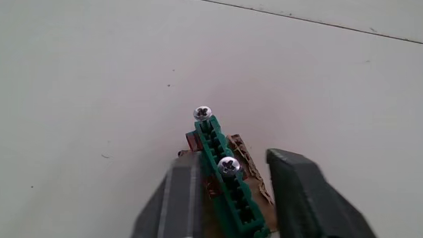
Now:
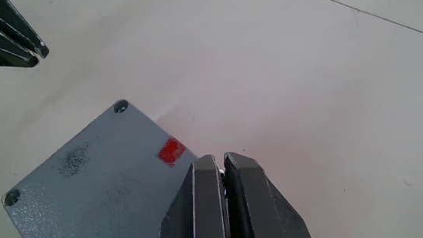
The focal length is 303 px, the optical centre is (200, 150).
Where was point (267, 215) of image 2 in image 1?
on the gripper
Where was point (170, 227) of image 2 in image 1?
on the gripper
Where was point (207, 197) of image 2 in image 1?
on the gripper
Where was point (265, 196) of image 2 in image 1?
on the gripper
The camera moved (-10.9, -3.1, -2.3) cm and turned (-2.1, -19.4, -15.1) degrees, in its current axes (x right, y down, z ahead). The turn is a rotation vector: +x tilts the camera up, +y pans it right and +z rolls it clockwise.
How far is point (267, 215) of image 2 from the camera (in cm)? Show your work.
Same point in image 1: it moves with the camera, so can't triangulate
Depth ~ 6.7 cm
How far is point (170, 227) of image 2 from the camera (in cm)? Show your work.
Same point in image 1: it moves with the camera, so can't triangulate
Depth ~ 6.9 cm
